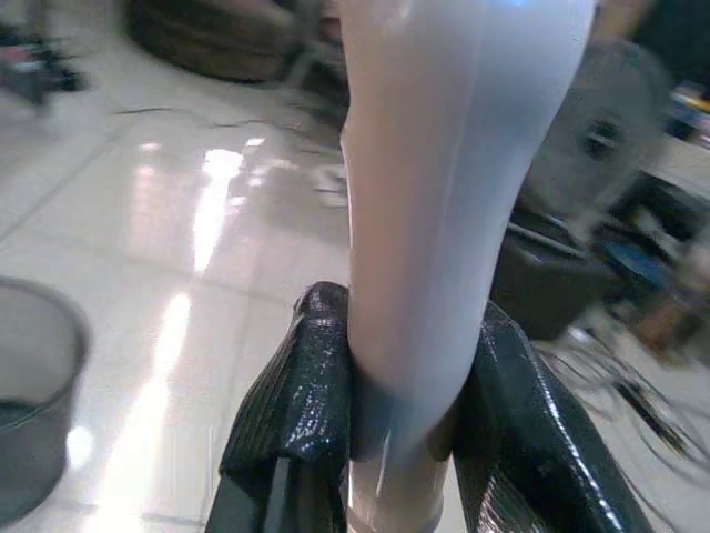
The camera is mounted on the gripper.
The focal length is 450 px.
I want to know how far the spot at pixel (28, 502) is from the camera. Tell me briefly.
591 mm from the camera.
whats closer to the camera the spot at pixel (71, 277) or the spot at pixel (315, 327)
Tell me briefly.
Pretty sure it's the spot at pixel (315, 327).
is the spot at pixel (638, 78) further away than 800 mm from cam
yep
